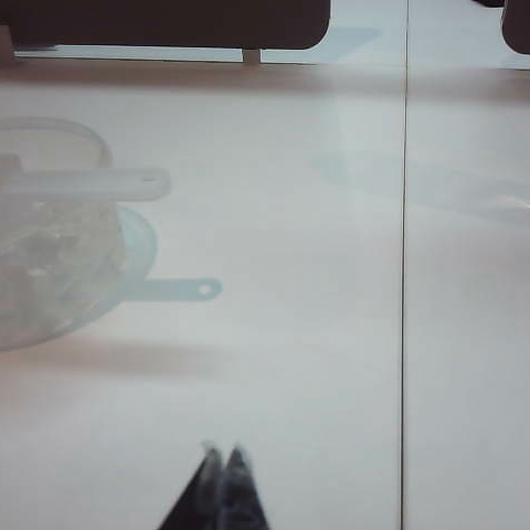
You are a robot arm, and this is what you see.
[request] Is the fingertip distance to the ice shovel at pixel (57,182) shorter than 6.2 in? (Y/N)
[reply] N
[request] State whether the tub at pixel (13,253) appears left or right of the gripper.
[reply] left
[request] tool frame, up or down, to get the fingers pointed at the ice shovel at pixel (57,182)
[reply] down
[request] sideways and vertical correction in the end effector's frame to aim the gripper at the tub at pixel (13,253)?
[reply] left: 5.0 in; down: 1.9 in
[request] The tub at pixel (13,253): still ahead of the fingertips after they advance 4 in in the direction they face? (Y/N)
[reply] Y
